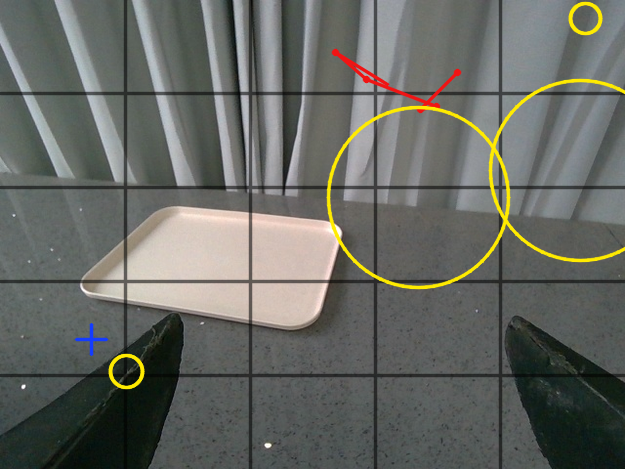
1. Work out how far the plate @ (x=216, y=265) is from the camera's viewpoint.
523 mm
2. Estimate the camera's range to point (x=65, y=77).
699 mm
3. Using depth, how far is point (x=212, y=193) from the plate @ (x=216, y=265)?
238 mm
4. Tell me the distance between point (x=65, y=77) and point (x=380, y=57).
572 mm
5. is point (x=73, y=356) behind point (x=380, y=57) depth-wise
no
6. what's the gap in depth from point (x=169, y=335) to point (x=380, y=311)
360 mm
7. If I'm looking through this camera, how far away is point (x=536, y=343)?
87 mm
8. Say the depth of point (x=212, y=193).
720 mm
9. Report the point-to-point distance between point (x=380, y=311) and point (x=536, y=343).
368 mm
